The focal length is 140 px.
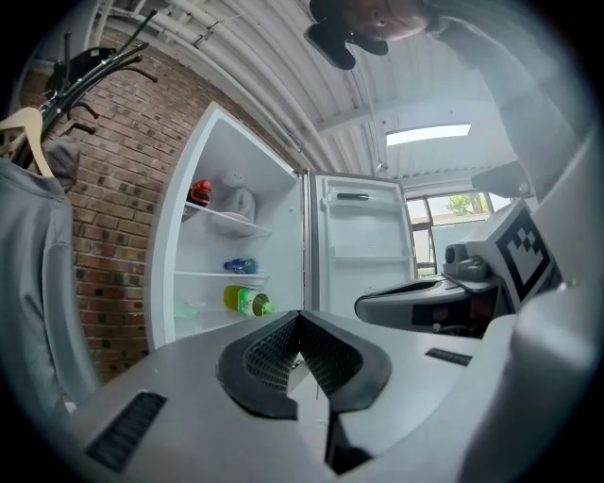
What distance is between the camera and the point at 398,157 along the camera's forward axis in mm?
2126

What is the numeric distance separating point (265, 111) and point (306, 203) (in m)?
1.282

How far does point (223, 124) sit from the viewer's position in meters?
0.321

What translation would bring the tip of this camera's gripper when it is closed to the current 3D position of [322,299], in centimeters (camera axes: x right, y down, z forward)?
(7.0, 16.2, 37.8)

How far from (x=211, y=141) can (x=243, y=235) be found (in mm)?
481

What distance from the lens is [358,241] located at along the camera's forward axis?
53.4cm

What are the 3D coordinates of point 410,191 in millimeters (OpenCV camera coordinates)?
(2502, -1101, 2702)

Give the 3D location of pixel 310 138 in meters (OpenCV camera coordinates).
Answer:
(0.130, -1.276, 1.559)

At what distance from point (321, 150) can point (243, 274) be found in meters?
1.890

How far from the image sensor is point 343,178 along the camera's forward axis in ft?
1.952

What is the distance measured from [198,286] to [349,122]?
213.9 centimetres

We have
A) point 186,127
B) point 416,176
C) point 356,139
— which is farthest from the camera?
point 416,176

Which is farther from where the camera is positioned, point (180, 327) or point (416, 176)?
point (416, 176)

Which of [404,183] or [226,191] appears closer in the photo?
[226,191]

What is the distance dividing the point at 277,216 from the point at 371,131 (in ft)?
7.036

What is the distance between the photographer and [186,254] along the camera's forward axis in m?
0.543

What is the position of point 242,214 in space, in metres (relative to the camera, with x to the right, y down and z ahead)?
(-0.279, -0.122, 0.647)

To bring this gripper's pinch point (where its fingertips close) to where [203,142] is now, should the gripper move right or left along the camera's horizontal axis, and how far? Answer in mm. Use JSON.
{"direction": "left", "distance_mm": 241}

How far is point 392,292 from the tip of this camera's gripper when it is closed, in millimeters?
97

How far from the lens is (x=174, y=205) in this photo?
0.210 meters

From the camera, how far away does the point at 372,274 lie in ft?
1.682

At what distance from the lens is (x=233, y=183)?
0.589 metres

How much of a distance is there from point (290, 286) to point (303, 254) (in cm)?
14.3

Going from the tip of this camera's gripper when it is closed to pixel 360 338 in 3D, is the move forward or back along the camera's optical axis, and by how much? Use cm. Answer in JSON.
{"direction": "back", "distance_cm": 5.2}

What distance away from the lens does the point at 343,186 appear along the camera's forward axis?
0.587m

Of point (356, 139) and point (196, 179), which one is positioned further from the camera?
point (356, 139)

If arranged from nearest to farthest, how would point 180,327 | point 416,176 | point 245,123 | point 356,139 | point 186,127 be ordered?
1. point 180,327
2. point 186,127
3. point 245,123
4. point 356,139
5. point 416,176
